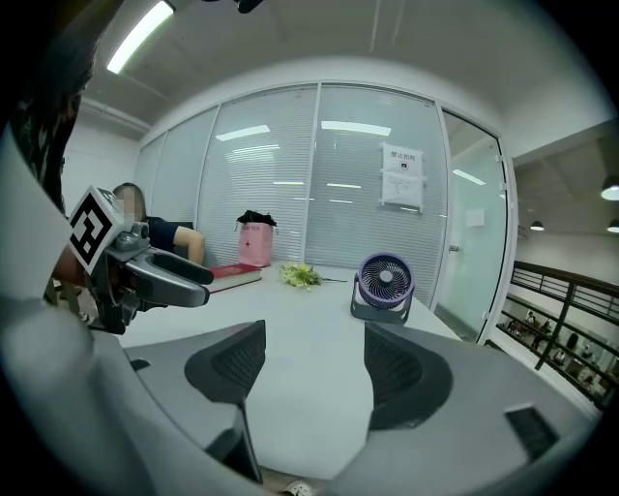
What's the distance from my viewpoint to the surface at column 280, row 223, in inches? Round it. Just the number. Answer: 43
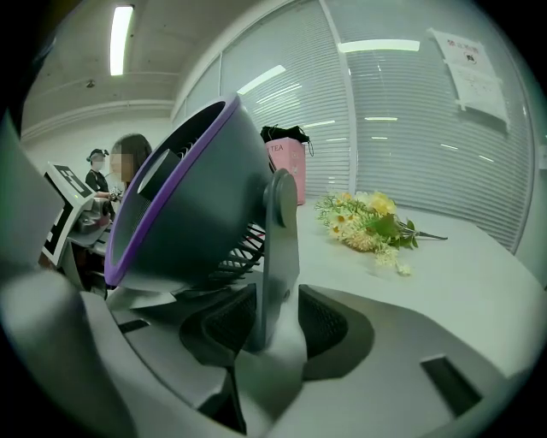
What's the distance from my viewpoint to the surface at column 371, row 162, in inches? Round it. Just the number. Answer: 19
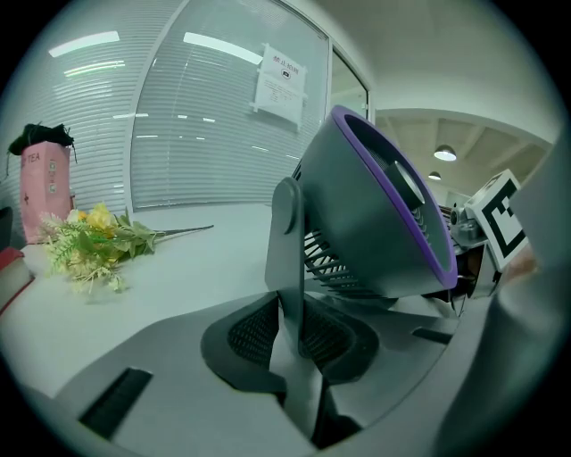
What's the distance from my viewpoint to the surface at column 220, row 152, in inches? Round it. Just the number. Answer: 21
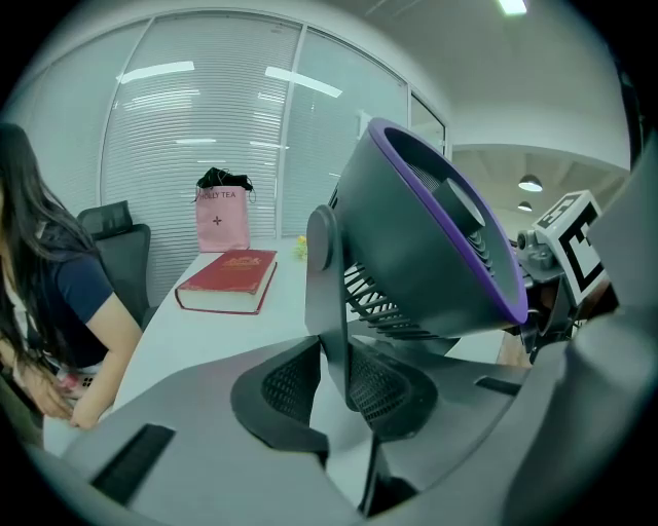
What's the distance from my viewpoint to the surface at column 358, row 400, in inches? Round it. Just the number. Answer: 3
